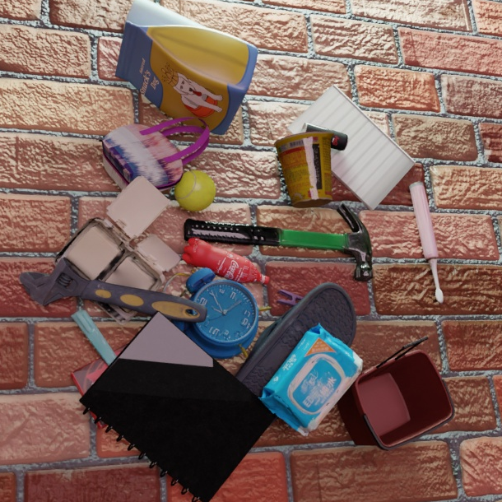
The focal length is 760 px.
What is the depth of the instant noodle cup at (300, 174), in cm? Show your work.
Opposite edges: (305, 132), (305, 207)
Physical span across the view ≈ 12.7 cm
Apparent span = 207 − 132 = 75 px
Depth = focal length × physical span / apparent span = 760 × 12.7 / 75 = 128.7 cm
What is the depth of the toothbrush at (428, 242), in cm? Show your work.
Opposite edges: (416, 181), (441, 302)
Physical span across the view ≈ 21.8 cm
Apparent span = √((441 − 416)² + (302 − 181)²) = 124 px
Depth = focal length × physical span / apparent span = 760 × 21.8 / 124 = 133.6 cm
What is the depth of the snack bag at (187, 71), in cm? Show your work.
Opposite edges: (121, 43), (246, 93)
Physical span across the view ≈ 21.6 cm
Apparent span = √((246 − 121)² + (93 − 43)²) = 135 px
Depth = focal length × physical span / apparent span = 760 × 21.6 / 135 = 121.6 cm
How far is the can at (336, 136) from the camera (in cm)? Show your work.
Opposite edges: (304, 129), (347, 143)
Physical span across the view ≈ 7.9 cm
Apparent span = √((347 − 304)² + (143 − 129)²) = 45 px
Depth = focal length × physical span / apparent span = 760 × 7.9 / 45 = 133.4 cm
